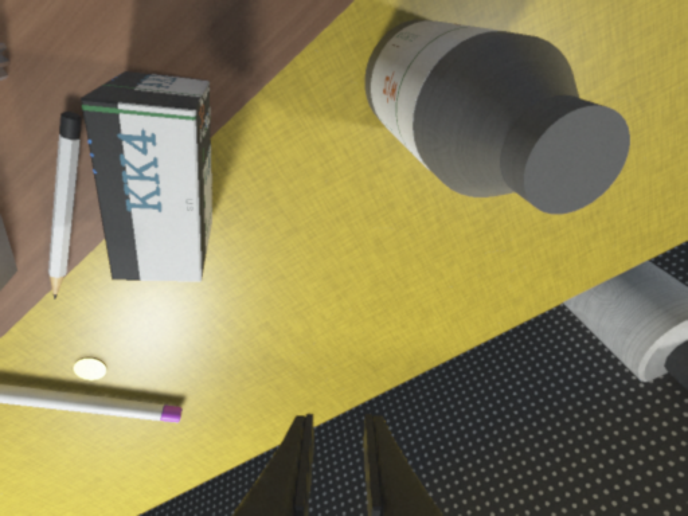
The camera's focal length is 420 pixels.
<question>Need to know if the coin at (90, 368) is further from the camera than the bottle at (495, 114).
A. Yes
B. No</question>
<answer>A.</answer>
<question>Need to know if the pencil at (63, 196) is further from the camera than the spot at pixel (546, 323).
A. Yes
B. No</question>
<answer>B.</answer>
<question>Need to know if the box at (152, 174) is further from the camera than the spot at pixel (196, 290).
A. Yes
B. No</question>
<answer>B.</answer>
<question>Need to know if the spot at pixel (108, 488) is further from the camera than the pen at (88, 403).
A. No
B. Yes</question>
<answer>B.</answer>
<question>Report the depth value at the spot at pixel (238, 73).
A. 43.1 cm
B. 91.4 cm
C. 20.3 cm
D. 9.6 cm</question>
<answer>C.</answer>
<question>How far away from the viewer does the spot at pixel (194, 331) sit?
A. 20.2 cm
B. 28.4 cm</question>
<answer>B.</answer>
